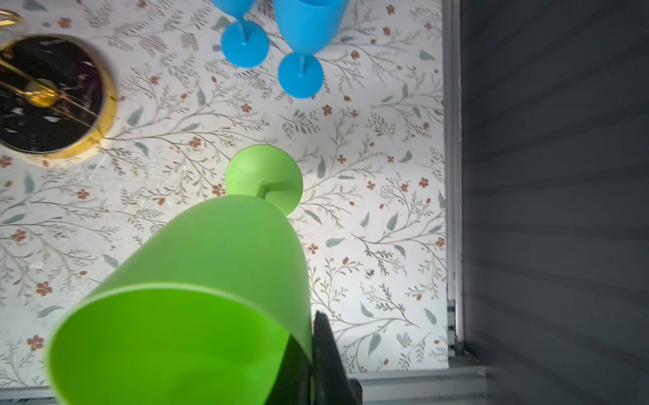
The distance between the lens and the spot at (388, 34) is 39.6 centimetres.
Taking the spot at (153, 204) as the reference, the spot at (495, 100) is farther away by 5.1 centimetres.
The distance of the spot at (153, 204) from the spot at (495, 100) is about 55.8 centimetres.
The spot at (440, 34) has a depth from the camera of 40.9 centimetres.
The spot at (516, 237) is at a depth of 33.1 centimetres.
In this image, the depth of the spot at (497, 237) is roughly 36.1 centimetres.
